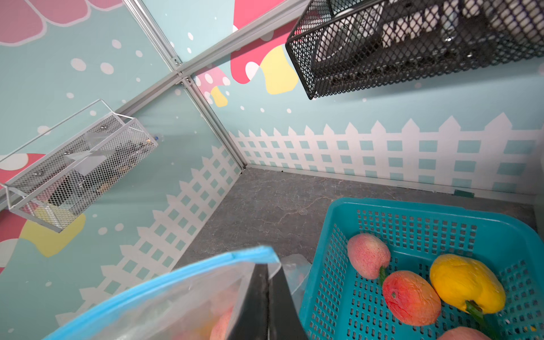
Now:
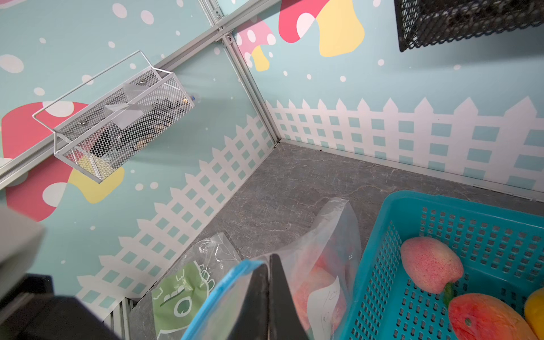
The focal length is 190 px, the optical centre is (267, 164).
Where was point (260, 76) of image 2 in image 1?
[221, 111]
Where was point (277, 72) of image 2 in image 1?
[235, 107]
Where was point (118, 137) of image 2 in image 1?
[80, 183]
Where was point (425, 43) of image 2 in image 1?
[322, 95]
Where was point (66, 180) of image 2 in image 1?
[17, 236]
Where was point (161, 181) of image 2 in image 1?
[127, 222]
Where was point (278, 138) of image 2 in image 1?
[244, 164]
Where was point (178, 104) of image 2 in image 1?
[141, 145]
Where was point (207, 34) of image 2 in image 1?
[167, 78]
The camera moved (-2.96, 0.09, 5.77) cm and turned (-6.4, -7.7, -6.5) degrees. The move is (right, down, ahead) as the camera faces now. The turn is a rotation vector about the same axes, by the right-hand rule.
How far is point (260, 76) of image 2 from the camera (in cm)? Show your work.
Match in image 1: (221, 111)
Lens distortion: small, but non-square pixels can throw off triangulation
Depth ≈ 65.9 cm
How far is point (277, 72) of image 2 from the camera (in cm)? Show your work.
Match in image 1: (235, 107)
Lens distortion: small, but non-square pixels can throw off triangulation
Depth ≈ 59.1 cm
